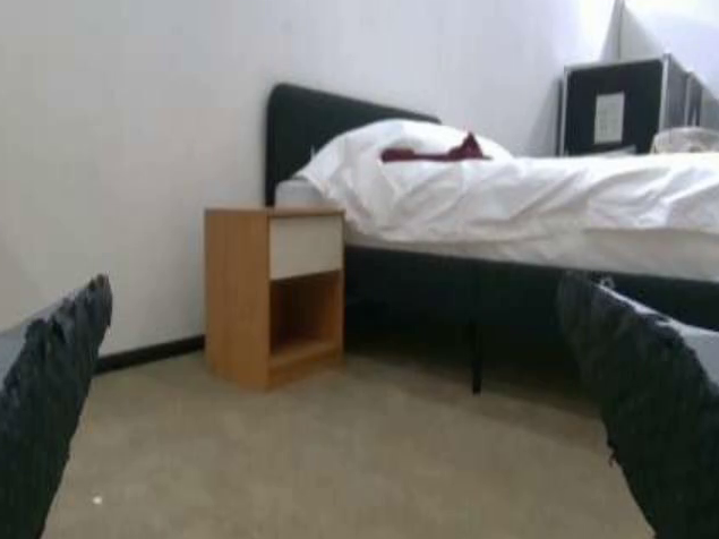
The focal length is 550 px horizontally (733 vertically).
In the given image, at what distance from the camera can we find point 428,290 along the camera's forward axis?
1.979 m

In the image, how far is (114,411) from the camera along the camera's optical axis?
1562 mm

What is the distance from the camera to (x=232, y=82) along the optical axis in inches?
90.53

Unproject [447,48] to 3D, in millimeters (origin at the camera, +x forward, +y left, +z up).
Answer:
(3650, -538, 1045)

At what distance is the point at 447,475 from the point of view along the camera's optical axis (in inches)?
52.06

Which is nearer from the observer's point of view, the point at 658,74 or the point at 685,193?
the point at 685,193

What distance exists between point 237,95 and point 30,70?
848 millimetres

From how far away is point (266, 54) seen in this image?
2439mm

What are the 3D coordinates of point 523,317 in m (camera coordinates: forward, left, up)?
(1.786, -0.498, -0.116)

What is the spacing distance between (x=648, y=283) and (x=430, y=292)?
2.141ft

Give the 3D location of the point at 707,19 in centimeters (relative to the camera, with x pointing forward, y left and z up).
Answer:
(570.4, -322.0, 174.7)

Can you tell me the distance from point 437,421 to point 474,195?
581 millimetres

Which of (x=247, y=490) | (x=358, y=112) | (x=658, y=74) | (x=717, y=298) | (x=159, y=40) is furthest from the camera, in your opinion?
(x=658, y=74)

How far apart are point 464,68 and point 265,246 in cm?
249.3

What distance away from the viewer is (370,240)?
209.5 centimetres

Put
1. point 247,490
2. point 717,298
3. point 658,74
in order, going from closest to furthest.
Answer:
point 247,490, point 717,298, point 658,74

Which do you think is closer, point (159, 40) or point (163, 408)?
point (163, 408)

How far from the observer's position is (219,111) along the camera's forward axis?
2.252 meters

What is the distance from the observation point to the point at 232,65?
2.295 metres

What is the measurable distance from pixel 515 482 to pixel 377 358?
957 millimetres

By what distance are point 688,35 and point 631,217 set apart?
16.712ft

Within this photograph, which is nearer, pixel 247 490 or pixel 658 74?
pixel 247 490

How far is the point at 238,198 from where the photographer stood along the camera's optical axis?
92.79 inches
